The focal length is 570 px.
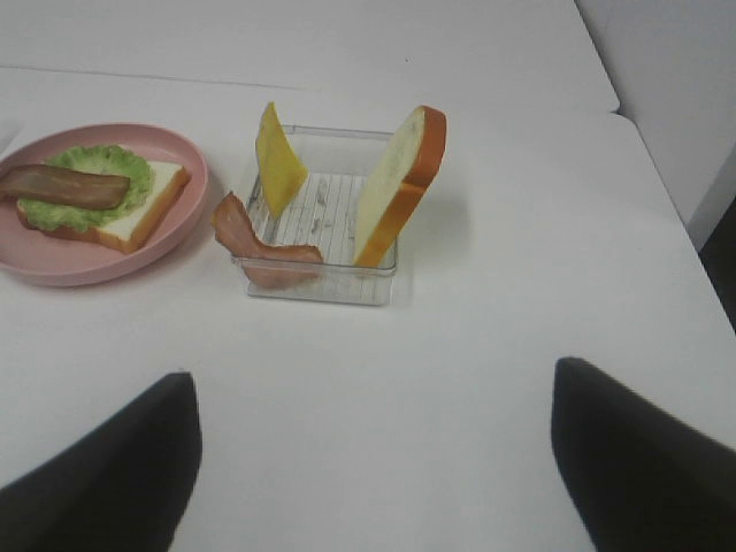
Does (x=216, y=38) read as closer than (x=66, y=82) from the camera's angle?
No

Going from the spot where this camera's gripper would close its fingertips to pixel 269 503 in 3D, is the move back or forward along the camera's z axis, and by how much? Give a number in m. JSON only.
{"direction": "forward", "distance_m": 0.245}

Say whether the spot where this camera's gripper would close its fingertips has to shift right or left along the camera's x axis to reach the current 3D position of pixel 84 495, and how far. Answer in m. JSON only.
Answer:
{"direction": "left", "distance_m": 0.037}

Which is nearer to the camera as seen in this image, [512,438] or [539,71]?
[512,438]

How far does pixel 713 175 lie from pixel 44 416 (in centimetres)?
57.0

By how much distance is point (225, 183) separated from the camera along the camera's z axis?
58.1 centimetres

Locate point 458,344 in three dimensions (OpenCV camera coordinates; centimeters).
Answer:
(7.1, 7.0, 45.3)

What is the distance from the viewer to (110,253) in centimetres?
50.3

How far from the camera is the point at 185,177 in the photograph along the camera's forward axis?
56.3cm

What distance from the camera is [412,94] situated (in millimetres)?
704

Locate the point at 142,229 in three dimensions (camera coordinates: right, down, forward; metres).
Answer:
(-0.198, -0.023, 0.507)

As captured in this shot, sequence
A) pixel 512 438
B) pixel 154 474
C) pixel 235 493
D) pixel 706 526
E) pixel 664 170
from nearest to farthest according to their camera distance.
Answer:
pixel 706 526 → pixel 154 474 → pixel 235 493 → pixel 512 438 → pixel 664 170

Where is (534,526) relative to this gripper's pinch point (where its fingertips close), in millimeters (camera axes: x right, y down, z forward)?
(103, 137, 240)

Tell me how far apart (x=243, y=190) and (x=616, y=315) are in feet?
1.188

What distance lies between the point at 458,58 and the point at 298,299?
45.4 cm

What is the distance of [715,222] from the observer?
539mm

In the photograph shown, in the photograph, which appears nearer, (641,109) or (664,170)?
(664,170)

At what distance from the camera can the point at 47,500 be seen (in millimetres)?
73

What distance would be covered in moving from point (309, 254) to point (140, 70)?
0.400m

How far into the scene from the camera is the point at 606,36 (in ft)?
2.547

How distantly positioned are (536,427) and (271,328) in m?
0.212

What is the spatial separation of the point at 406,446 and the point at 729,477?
0.335 metres

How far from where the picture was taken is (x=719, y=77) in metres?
0.508

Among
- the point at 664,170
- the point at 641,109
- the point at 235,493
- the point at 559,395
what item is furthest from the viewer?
the point at 641,109

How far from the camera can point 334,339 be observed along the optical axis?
454 mm

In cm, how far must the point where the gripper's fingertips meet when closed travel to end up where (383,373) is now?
31.8

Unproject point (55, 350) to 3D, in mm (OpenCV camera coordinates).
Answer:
(-237, 72, 440)
